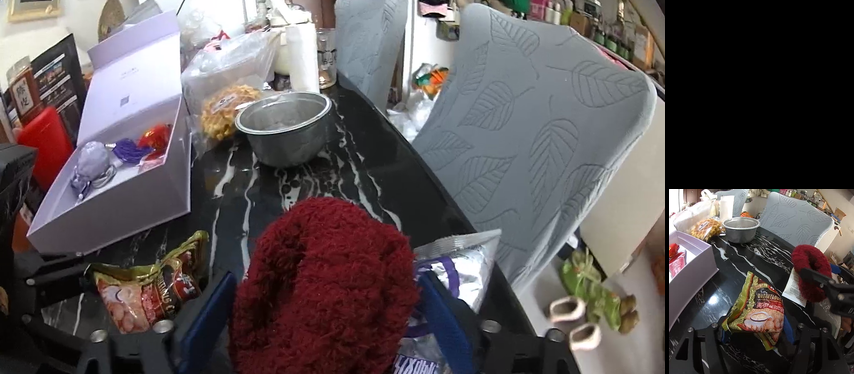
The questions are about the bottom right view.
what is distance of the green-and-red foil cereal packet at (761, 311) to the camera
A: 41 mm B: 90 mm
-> B: 90 mm
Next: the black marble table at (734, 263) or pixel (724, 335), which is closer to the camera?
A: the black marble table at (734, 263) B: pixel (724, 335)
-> B: pixel (724, 335)
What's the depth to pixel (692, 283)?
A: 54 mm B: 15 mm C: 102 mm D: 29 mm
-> C: 102 mm
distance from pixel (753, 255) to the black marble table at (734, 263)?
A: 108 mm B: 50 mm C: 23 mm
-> B: 50 mm
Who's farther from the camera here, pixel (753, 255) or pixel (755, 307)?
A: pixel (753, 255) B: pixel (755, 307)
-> A: pixel (753, 255)
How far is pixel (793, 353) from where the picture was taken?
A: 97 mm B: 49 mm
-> A: 97 mm
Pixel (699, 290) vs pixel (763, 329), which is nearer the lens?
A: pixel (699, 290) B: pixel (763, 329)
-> B: pixel (763, 329)
